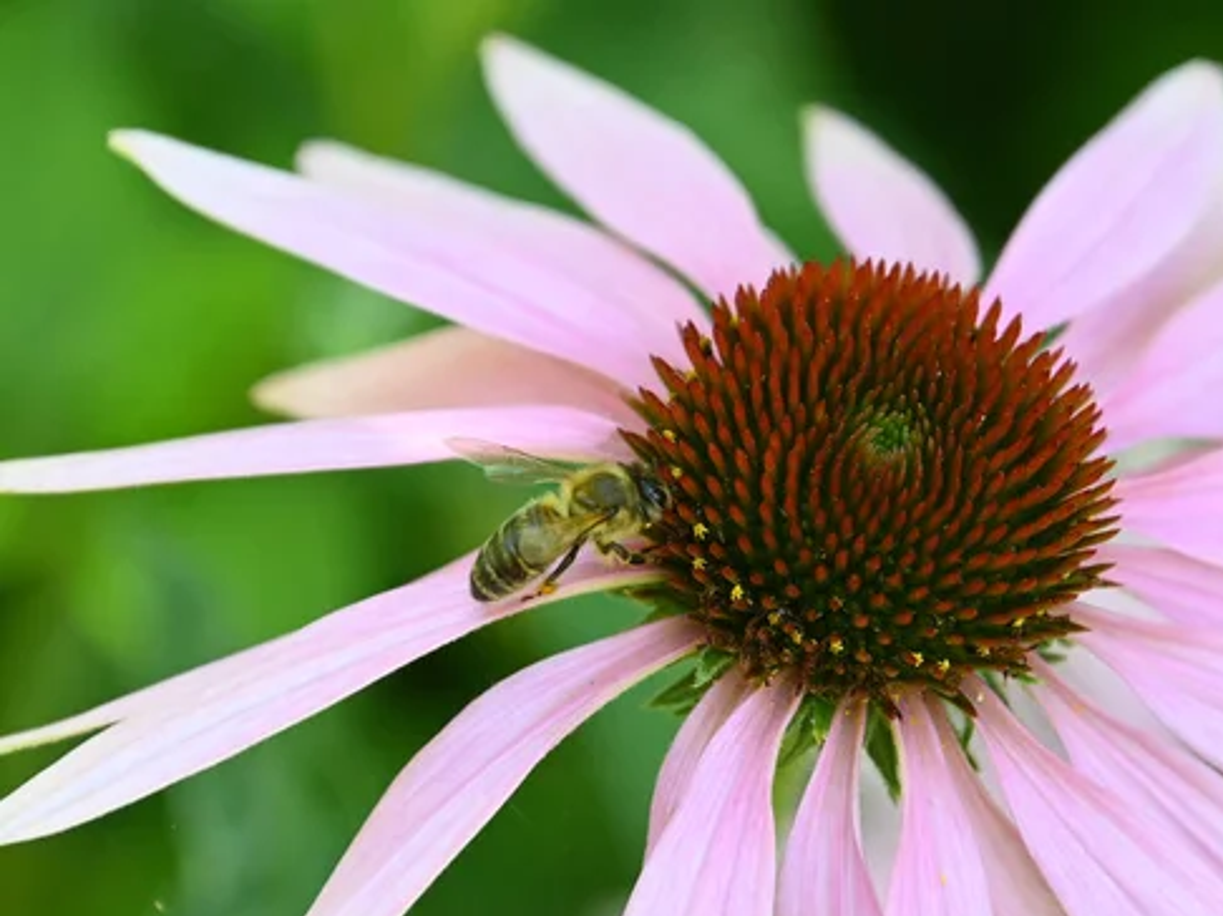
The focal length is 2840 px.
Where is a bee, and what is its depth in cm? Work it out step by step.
Position in the image: (559, 517)
Opposite edges: (479, 552), (665, 489)
Apparent size = √((665 - 479)² + (552 - 489)²) = 196 px
Actual size ≈ 1.2 cm
Depth = focal length · actual size / apparent size = 2840 · 1.2 / 196 = 17.4 cm
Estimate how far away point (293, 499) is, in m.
0.238
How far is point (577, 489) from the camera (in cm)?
17.2
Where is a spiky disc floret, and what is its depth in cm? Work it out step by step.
Position in the image: (874, 479)
Opposite edges: (637, 403), (1100, 569)
Apparent size = √((1100 - 637)² + (569 - 403)²) = 492 px
Actual size ≈ 3.1 cm
Depth = focal length · actual size / apparent size = 2840 · 3.1 / 492 = 17.9 cm
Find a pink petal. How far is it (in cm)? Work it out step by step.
Position in the image: (408, 252)
Opposite edges: (111, 142), (660, 343)
Apparent size = √((660 - 111)² + (343 - 142)²) = 585 px
Actual size ≈ 3.8 cm
Depth = focal length · actual size / apparent size = 2840 · 3.8 / 585 = 18.4 cm
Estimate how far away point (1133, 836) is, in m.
0.176
